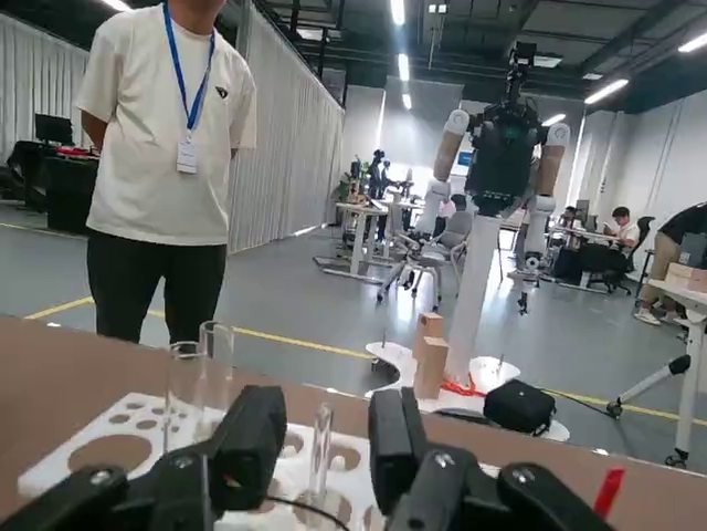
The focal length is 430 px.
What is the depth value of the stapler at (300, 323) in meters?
no stapler in view
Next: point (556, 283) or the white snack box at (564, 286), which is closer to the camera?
white snack box not visible
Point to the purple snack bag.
not found
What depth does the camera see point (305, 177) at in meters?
6.89 metres
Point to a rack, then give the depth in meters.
(99, 443), 0.33 metres
